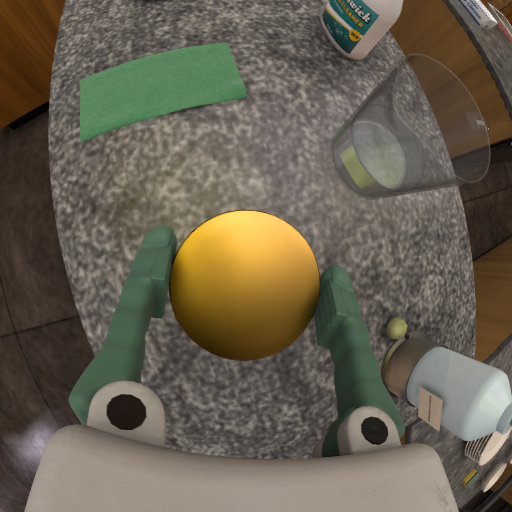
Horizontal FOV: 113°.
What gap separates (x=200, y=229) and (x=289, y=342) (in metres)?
0.07

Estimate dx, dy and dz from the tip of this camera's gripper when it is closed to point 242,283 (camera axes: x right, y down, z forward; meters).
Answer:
(-0.003, 0.006, -0.010)

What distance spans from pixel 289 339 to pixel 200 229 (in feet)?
0.24

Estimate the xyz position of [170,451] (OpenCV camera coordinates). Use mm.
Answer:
(-15, 34, 35)

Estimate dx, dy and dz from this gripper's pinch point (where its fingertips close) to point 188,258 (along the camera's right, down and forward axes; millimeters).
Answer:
(-28, -7, -14)

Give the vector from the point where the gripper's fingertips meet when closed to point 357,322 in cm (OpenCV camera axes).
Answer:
(4.8, 2.1, -3.2)

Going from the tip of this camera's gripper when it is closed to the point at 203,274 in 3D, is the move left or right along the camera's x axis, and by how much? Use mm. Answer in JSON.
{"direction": "left", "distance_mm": 21}

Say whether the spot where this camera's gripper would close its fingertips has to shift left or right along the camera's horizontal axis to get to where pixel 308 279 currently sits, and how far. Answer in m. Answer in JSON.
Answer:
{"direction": "right", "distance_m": 0.031}

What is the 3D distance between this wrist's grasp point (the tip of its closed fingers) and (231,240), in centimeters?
2.0

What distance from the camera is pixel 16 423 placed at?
0.94m

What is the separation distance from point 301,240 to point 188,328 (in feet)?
0.24

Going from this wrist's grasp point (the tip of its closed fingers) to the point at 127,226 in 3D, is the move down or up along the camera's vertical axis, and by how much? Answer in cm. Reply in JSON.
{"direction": "up", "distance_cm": 3.8}

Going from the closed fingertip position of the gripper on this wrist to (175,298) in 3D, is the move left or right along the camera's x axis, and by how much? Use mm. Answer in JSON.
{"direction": "left", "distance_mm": 35}

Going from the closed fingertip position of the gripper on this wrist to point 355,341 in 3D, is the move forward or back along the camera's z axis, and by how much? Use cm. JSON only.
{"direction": "back", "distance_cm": 4.2}

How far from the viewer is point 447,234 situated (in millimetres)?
314

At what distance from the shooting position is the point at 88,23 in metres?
0.22

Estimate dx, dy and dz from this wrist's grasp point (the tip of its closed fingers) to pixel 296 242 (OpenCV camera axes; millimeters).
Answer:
(25, -15, -5)

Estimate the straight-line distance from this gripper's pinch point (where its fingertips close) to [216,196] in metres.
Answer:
0.15

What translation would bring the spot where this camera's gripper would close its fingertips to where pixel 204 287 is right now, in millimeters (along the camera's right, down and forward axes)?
(-21, 7, -13)

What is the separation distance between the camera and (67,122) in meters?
0.23
